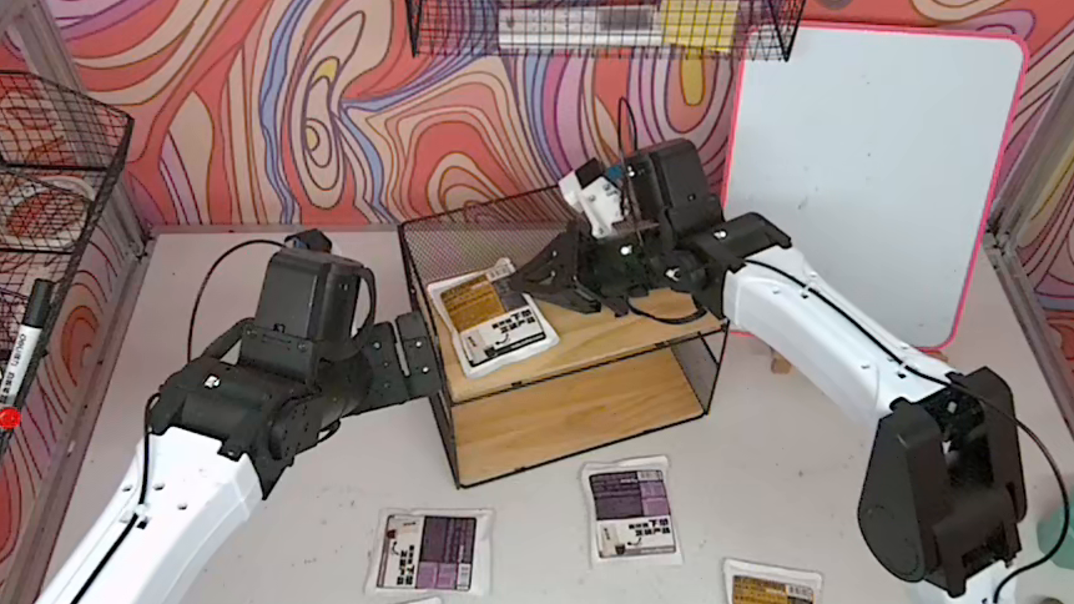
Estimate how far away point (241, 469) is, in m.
0.507
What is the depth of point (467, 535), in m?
0.934
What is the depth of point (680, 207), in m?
0.768
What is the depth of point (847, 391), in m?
0.623
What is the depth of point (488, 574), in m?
0.910
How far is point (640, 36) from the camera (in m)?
0.842
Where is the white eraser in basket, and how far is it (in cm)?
(589, 24), 82.9 cm
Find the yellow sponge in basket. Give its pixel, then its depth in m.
(719, 20), 0.926 m
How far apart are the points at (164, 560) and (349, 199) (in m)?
0.815
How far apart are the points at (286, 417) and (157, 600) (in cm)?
12.0
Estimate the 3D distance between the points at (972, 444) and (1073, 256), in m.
0.659
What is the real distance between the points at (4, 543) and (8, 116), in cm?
45.5
